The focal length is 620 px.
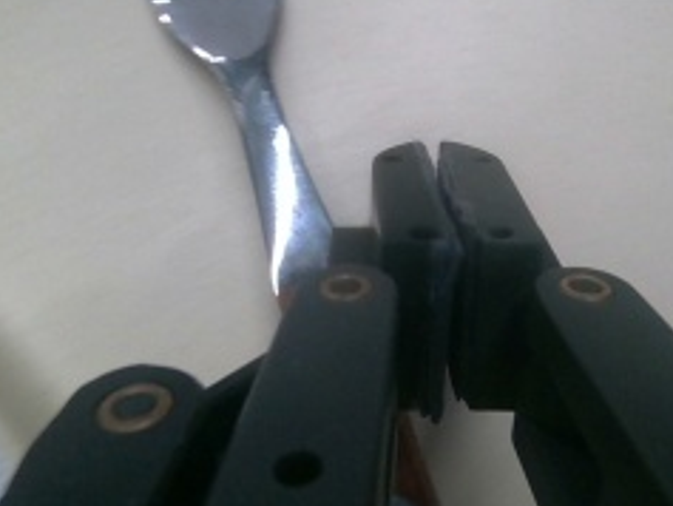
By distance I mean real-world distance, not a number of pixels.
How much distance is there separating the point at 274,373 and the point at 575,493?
0.123 ft

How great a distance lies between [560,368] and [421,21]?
0.075 m

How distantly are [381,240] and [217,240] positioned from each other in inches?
1.38

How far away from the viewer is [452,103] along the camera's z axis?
11.4 centimetres

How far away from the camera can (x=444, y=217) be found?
88 mm

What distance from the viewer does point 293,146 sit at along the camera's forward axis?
0.362ft

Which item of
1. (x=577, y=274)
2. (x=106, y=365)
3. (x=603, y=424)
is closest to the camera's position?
(x=603, y=424)

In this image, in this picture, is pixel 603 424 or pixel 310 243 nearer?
pixel 603 424

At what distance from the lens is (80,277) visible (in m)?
0.105

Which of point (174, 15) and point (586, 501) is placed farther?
point (174, 15)

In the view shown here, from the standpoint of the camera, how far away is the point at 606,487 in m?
0.059

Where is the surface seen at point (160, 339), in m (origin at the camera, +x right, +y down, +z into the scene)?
(-0.028, 0.014, 0.103)

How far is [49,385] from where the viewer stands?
0.332ft

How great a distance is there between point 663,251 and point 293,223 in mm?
68

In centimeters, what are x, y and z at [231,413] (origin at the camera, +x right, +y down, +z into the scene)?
(-1.1, 1.8, 7.0)

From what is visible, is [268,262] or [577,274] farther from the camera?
[268,262]

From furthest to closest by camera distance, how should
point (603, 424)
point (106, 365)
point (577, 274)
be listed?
point (106, 365) > point (577, 274) > point (603, 424)

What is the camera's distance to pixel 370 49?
0.376ft

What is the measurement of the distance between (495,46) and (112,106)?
0.071m

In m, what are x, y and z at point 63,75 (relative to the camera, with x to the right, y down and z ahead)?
(-0.047, -0.031, 0.111)

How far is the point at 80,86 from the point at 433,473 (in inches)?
3.49

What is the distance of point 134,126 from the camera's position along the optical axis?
110mm

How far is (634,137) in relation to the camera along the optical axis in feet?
0.375
